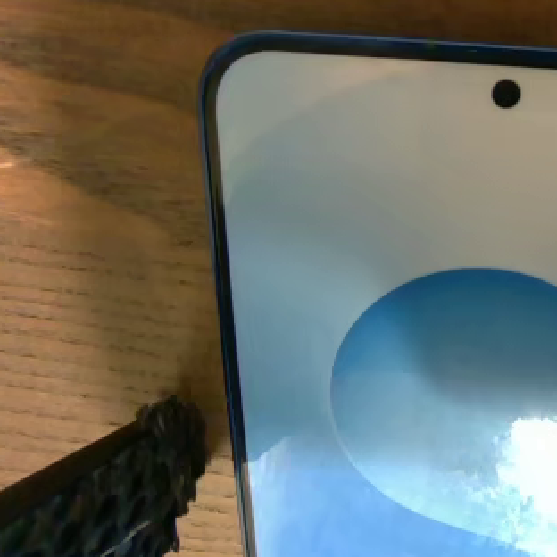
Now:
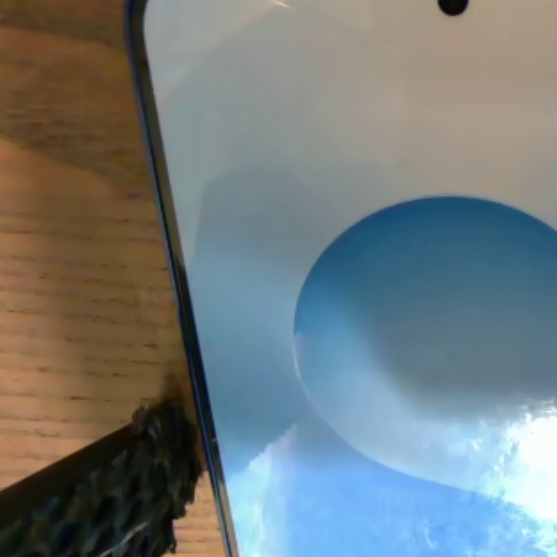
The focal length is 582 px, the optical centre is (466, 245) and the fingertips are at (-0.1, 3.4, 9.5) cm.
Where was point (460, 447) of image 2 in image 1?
[478, 495]
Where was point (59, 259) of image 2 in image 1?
[112, 296]
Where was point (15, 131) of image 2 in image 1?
[82, 178]
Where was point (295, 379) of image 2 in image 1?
[325, 408]
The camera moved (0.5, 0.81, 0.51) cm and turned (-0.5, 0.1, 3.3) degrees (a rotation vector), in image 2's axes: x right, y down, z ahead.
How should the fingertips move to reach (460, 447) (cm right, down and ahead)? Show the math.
In image 1: (478, 495)
Lens distortion: small
Corrected for the turn = (478, 495) rotated by (0.5, -0.1, -3.3) degrees = (491, 488)
Disparity in y = 488 - 447 = 41 px
Pixels from centre = 488 - 245 = 243 px
Depth = (focal length × move down - pixels from centre × move ahead) / disparity = (582 × 0.81 - 243 × 0.51) / 41 = (471.42 - 123.93) / 41 = 347.49 / 41 = 8.5 cm
Right of the camera = (x - centre x) × depth / focal length = (460 - 466) × 8.5 / 582 = -0.1 cm
Down from the camera = (y - centre y) × depth / focal length = (447 - 245) × 8.5 / 582 = 3.0 cm
Offset = (right, down, depth) - fingertips = (-0.1, 3.0, 8.5) - (-0.1, 3.4, 9.5) = (0.0, -0.4, -1.0) cm
Would the fingertips close on that exact spot? yes
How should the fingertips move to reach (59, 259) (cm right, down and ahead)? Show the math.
In image 1: (112, 296)
Lens distortion: small
Corrected for the turn = (112, 296) rotated by (0.5, -0.1, -3.3) degrees = (114, 311)
Disparity in x = 114 - 59 = 55 px
Pixels from centre = 114 - 466 = -352 px
Depth = (focal length × move right - pixels from centre × move ahead) / disparity = (582 × 0.5 - (-352) × 0.51) / 55 = (291 - (-179.52)) / 55 = 470.52 / 55 = 8.6 cm
Right of the camera = (x - centre x) × depth / focal length = (59 - 466) × 8.6 / 582 = -6.0 cm
Down from the camera = (y - centre y) × depth / focal length = (259 - 245) × 8.6 / 582 = 0.2 cm
Offset = (right, down, depth) - fingertips = (-6.0, 0.2, 8.6) - (-0.1, 3.4, 9.5) = (-5.9, -3.2, -0.9) cm
Would the fingertips close on that exact spot? no
